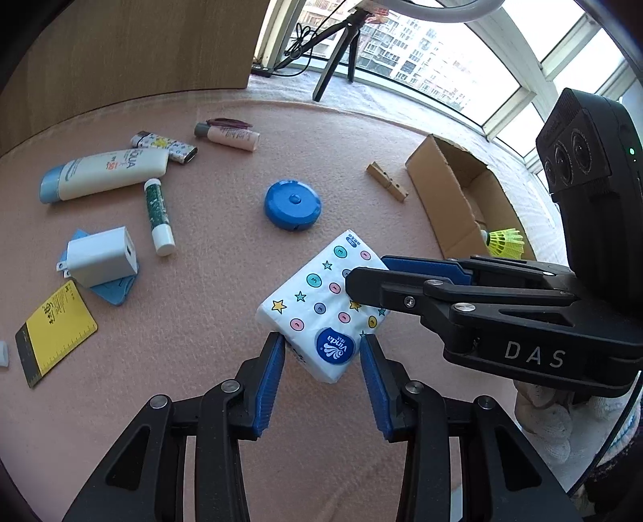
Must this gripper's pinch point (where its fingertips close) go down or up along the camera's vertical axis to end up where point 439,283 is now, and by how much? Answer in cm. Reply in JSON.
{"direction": "up", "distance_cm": 3.1}

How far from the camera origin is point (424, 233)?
0.276 meters

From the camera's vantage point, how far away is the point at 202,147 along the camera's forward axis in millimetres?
219

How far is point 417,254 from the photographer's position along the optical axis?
0.843 feet

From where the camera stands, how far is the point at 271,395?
80 mm

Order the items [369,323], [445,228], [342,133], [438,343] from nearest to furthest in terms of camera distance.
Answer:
[369,323] < [438,343] < [445,228] < [342,133]

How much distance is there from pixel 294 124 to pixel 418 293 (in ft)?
0.954

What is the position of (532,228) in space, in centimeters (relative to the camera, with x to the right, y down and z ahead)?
(62.7, -13.8, 53.5)

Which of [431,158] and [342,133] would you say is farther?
[342,133]

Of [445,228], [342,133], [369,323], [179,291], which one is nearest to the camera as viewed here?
[369,323]

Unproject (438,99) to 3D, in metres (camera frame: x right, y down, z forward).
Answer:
(0.367, -0.557, 0.582)

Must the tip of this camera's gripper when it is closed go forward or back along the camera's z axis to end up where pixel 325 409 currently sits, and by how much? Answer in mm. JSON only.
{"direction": "forward", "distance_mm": 32}

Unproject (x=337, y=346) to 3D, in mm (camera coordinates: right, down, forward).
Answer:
(6, 32, 106)

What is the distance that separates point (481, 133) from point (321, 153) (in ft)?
2.778

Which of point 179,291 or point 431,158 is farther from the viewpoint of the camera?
point 431,158

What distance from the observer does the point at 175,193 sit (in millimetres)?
188

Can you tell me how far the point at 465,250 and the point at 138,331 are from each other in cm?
29.8

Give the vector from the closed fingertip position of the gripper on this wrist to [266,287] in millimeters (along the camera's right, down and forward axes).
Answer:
(-43, -24, 56)

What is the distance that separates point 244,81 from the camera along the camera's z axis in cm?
28.1

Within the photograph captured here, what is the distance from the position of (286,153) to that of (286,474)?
0.993 ft

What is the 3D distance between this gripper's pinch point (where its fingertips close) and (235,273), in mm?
91

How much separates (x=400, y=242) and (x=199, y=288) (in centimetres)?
20.0

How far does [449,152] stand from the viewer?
286mm

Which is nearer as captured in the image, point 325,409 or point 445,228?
point 325,409

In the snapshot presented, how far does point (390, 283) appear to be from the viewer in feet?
0.330

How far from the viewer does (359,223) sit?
24.6 cm

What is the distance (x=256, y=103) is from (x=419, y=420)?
37.2 centimetres
